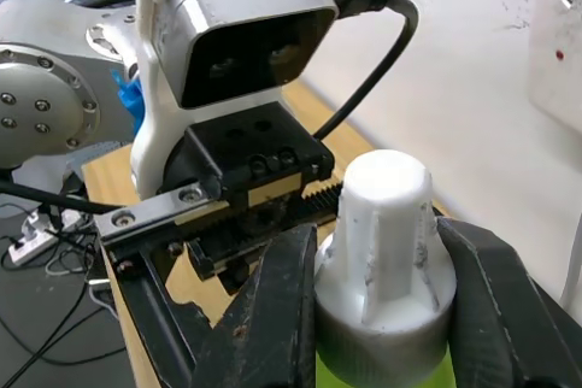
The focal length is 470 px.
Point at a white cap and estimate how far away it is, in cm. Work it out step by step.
Position in the image: (386, 281)
Endpoints: (316, 271), (453, 271)
Span in the image = 453 − 316 = 137 px
Real span ≈ 2.4 cm
Distance = focal length × real span ÷ span in the image = 470 × 2.4 ÷ 137 = 8.2 cm
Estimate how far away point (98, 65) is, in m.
0.189
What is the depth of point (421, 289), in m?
0.078
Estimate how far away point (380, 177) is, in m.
0.073
